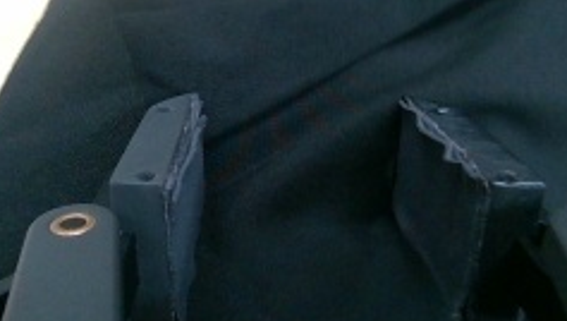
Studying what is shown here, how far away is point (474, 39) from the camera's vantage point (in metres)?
0.154

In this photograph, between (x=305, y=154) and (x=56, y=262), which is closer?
(x=56, y=262)

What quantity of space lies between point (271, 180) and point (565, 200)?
0.076 meters

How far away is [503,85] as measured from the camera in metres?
0.142

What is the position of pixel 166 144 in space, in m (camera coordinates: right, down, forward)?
(-0.020, -0.003, 0.086)

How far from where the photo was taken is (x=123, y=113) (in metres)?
0.112

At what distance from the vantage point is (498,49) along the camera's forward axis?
15.1 centimetres

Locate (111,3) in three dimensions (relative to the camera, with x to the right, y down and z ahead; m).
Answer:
(-0.044, -0.040, 0.128)

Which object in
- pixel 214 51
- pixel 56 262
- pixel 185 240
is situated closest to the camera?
pixel 56 262

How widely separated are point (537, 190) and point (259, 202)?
0.057 m

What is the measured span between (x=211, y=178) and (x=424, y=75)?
66mm

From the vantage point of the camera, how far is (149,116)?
0.097 metres

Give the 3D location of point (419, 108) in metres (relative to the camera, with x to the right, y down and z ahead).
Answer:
(0.028, -0.011, 0.110)

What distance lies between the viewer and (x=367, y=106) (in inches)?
5.14

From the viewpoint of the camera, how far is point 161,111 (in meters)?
0.100

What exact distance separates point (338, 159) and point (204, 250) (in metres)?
0.038

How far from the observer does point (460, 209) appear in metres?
0.082

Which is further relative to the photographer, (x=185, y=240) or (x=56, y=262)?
(x=185, y=240)

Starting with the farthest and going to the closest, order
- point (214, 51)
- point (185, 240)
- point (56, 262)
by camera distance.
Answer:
point (214, 51), point (185, 240), point (56, 262)

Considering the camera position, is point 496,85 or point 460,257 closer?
point 460,257

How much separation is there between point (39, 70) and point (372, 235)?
8.3cm

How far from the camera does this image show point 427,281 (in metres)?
0.111
